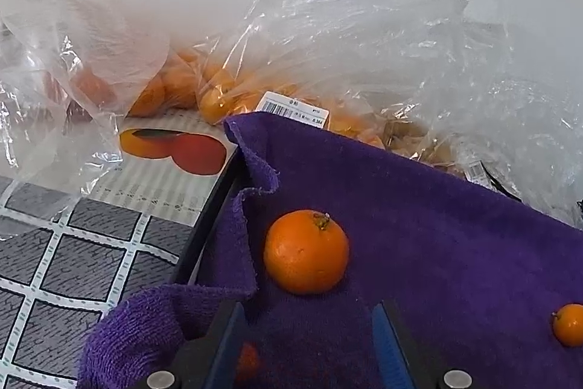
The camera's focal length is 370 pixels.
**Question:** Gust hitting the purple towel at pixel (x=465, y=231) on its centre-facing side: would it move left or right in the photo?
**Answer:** right

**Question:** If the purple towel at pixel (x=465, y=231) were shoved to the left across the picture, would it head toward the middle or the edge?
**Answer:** the middle

